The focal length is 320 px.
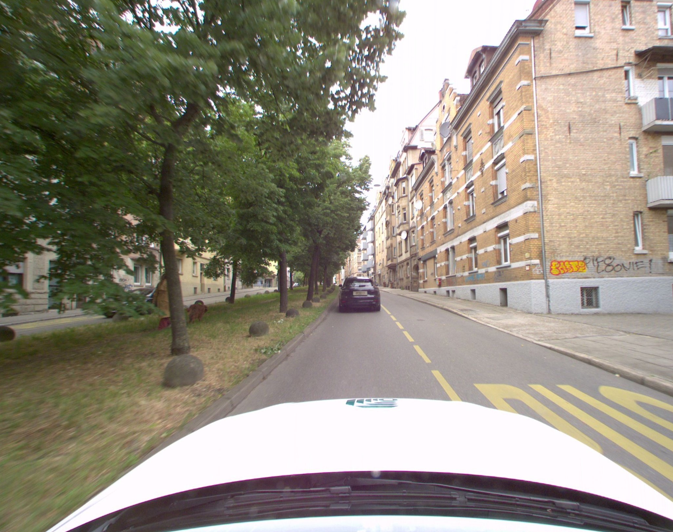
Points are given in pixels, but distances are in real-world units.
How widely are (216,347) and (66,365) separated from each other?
2363mm

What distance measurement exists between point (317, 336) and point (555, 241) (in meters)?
10.5

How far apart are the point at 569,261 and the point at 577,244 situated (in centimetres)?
77

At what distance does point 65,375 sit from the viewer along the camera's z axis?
514cm

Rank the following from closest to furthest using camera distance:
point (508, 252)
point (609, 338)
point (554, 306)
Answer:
point (609, 338) → point (554, 306) → point (508, 252)

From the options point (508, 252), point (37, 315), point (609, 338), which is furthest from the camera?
point (37, 315)

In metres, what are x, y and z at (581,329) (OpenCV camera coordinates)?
(6.81, 1.72, 8.07)

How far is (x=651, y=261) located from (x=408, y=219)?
84.1 feet

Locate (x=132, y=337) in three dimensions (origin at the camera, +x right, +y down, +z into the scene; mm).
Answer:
(-5457, 1926, 9160)

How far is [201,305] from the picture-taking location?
753 inches

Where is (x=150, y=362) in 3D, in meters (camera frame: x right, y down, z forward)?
(-3.16, 1.67, 5.78)

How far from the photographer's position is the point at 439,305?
16441 mm

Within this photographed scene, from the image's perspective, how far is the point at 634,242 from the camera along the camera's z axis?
12060 mm

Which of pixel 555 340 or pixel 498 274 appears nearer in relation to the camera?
pixel 555 340

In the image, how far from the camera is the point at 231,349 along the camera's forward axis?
22.2ft

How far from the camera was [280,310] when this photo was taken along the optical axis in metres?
14.8

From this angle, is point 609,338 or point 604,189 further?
point 604,189

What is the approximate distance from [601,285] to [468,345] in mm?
9347

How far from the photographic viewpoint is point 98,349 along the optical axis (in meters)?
7.42

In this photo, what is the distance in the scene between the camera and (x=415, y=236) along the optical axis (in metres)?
33.4

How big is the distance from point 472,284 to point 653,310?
815cm

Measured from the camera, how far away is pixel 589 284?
1195 cm

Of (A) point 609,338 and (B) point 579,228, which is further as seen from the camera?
(B) point 579,228
